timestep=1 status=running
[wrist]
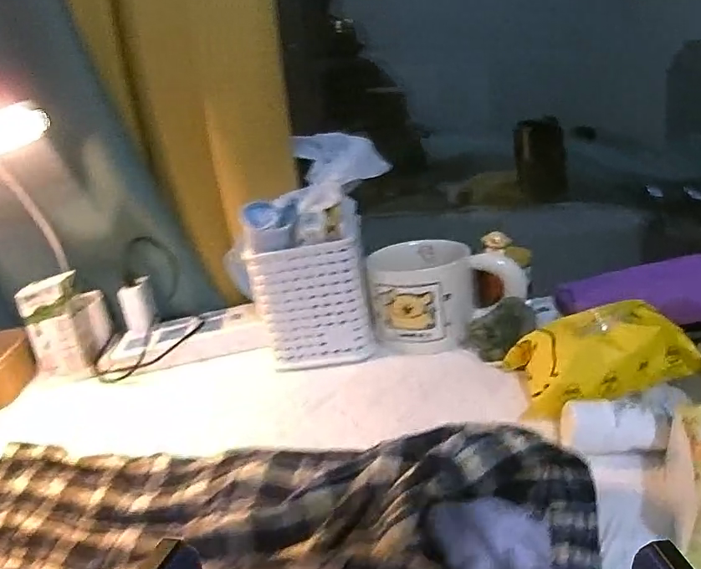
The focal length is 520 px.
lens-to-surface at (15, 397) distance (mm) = 521
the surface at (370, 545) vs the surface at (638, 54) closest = surface at (370, 545)
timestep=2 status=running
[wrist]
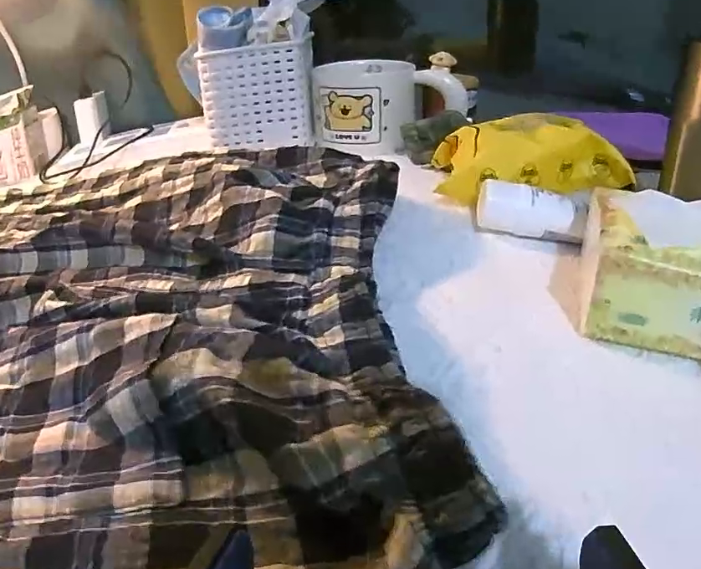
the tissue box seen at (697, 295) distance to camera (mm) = 195
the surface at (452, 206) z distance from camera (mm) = 358
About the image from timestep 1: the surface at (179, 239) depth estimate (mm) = 528
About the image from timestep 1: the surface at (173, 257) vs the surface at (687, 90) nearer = surface at (173, 257)
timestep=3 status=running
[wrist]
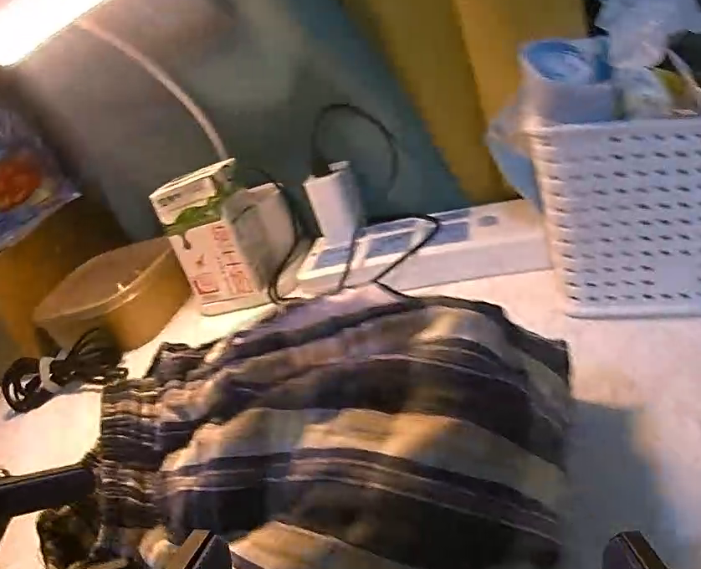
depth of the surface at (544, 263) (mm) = 324
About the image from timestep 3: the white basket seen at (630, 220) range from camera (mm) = 231
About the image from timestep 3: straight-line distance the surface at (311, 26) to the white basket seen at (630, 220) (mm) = 224
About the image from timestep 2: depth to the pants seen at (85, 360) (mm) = 205
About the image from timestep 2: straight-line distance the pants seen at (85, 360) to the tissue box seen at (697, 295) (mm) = 273
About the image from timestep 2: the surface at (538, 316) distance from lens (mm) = 251
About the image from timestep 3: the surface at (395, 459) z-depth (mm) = 132
